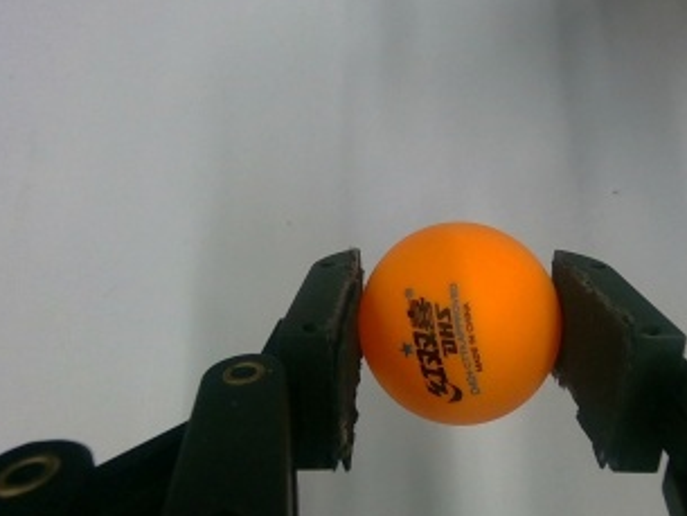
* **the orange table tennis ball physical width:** 3.4 cm.
